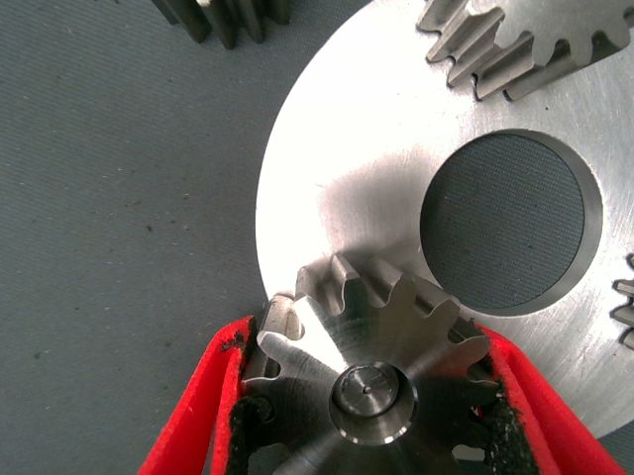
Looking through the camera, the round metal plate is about 0.103 m away.
